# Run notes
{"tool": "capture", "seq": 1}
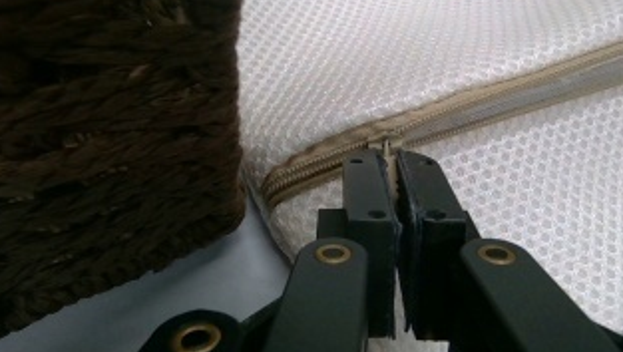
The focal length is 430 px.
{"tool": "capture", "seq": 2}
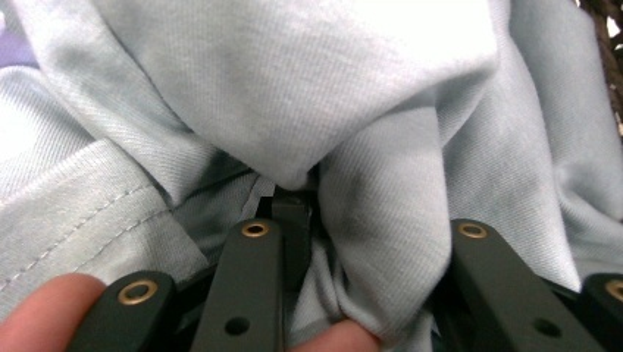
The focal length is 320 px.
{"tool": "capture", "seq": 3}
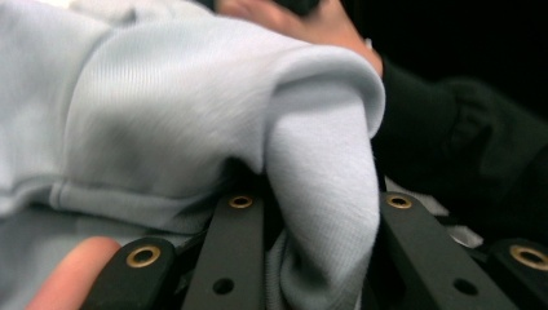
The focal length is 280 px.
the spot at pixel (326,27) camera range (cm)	18
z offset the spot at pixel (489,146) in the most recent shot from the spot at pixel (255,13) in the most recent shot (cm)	6
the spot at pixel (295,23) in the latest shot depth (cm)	16
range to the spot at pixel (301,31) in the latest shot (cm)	17
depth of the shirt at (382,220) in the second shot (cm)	7
